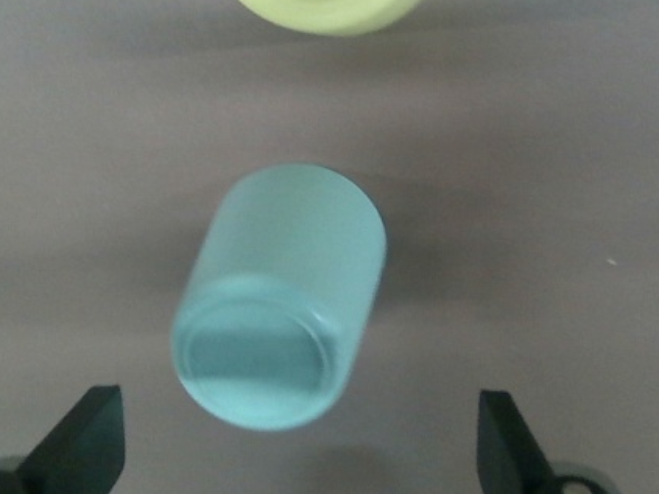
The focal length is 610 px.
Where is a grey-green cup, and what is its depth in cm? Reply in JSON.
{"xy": [278, 301], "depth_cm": 17.3}
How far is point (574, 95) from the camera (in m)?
0.233
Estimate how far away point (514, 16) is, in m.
0.225
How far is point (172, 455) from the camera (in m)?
0.309
